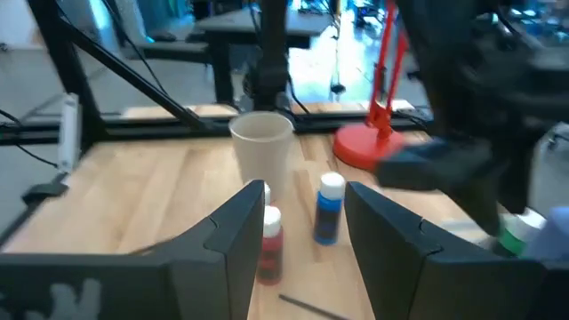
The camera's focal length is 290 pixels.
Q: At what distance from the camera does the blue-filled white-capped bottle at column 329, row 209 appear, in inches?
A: 13.8
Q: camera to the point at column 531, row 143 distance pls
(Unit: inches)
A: 8.5
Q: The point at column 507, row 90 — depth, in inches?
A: 7.2
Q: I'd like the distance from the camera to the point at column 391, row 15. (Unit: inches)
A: 17.5
